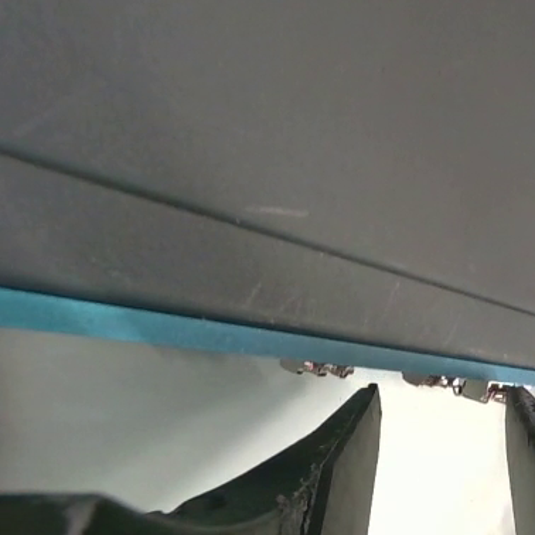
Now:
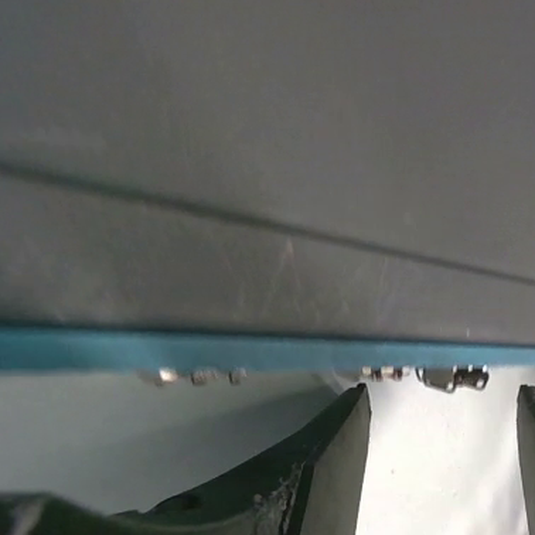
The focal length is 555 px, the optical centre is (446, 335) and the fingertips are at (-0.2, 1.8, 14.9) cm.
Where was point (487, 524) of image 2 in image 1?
[496, 532]
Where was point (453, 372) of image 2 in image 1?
[487, 389]
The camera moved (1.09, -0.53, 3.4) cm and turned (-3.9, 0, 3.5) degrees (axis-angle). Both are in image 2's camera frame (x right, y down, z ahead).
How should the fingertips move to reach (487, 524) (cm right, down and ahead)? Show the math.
In image 1: (496, 532)
Lens distortion: small
Without the rotation = (496, 532) rotated by (3.9, 0, -3.5) degrees = (505, 487)
Disparity in y = 487 - 524 = -37 px
Pixels from centre = 487 - 335 = 152 px
Depth = (focal length × move down - pixels from centre × move ahead) / disparity = (555 × (-0.53) - 152 × 3.4) / (-37) = (-294.15 - 516.8) / (-37) = -810.95 / (-37) = 21.9 cm
Right of the camera = (x - centre x) × depth / focal length = (487 - 446) × 21.9 / 555 = 1.6 cm
Down from the camera = (y - centre y) × depth / focal length = (524 - 335) × 21.9 / 555 = 7.5 cm
Offset = (right, down, depth) - fingertips = (1.6, 7.5, 21.9) - (-0.2, 1.8, 14.9) = (1.8, 5.7, 7.0) cm
Between the fingers? no
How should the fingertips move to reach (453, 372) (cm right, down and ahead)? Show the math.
In image 1: (487, 389)
Lens distortion: small
Without the rotation = (487, 389) rotated by (3.9, 0, -3.5) degrees = (489, 348)
Disparity in x = 489 - 453 = 36 px
Pixels from centre = 489 - 446 = 43 px
Depth = (focal length × move right - pixels from centre × move ahead) / disparity = (555 × 1.09 - 43 × 3.4) / 36 = (604.95 - 146.2) / 36 = 458.75 / 36 = 12.7 cm
Right of the camera = (x - centre x) × depth / focal length = (453 - 446) × 12.7 / 555 = 0.2 cm
Down from the camera = (y - centre y) × depth / focal length = (372 - 335) × 12.7 / 555 = 0.8 cm
Offset = (right, down, depth) - fingertips = (0.2, 0.8, 12.7) - (-0.2, 1.8, 14.9) = (0.4, -1.0, -2.2) cm
Between the fingers? no
